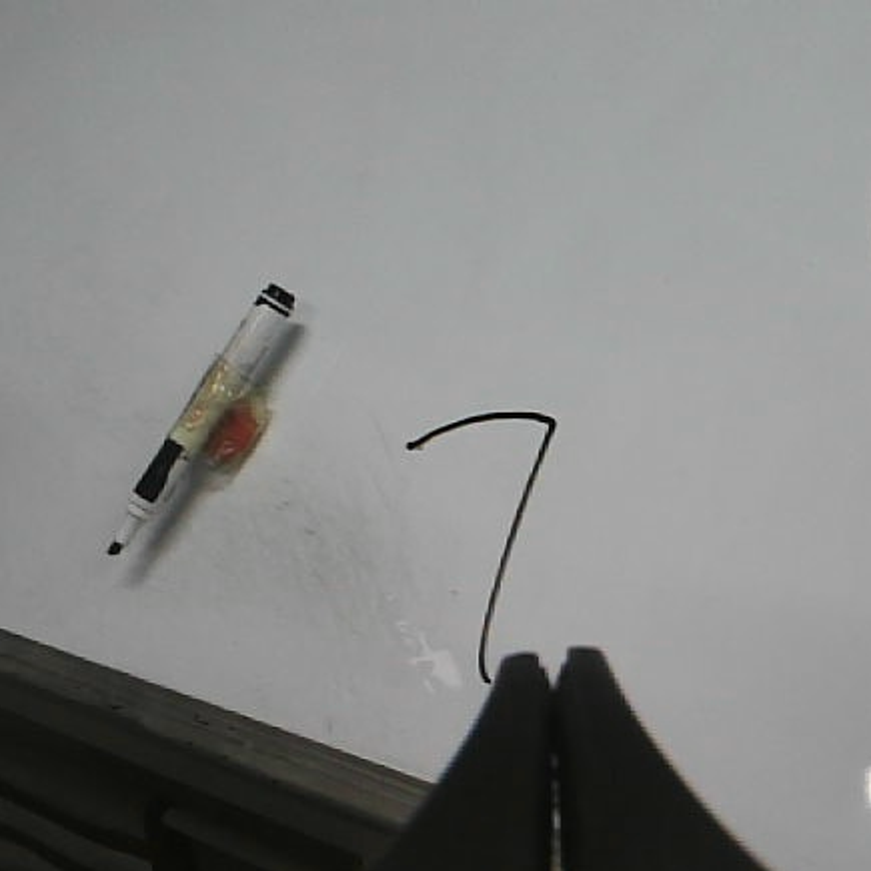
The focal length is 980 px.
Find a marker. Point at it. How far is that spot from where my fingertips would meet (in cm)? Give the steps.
Where the fingertips would meet: at (558, 726), depth ≈ 11.7 cm
Marker: at (261, 329), depth ≈ 42.5 cm
Forward = object depth - fingertip depth = 42.5 - 11.7 = 30.8 cm
Right of the fingertips ≈ -12.7 cm
Down from the fingertips ≈ -8.8 cm
Distance = √(forward² + right² + down²) = √(30.8² + (-12.7)² + (-8.8)²) = 34.5 cm
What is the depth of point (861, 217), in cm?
35.1
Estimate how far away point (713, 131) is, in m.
0.385
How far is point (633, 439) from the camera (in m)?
0.365
